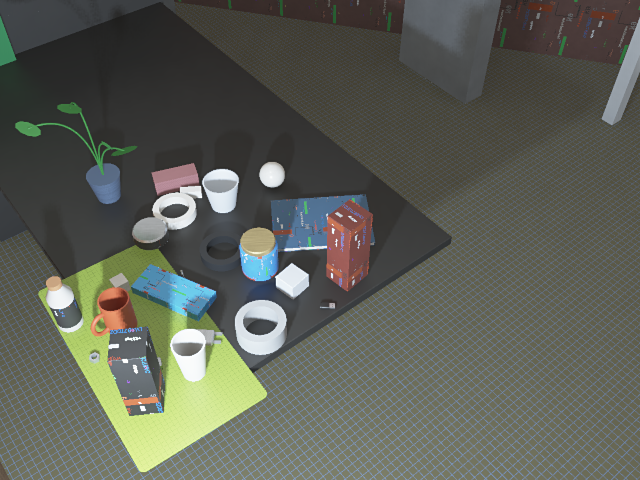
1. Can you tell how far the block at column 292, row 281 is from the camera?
1.59 m.
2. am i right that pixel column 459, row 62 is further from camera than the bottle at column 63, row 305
Yes.
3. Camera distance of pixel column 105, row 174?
1.78 m.
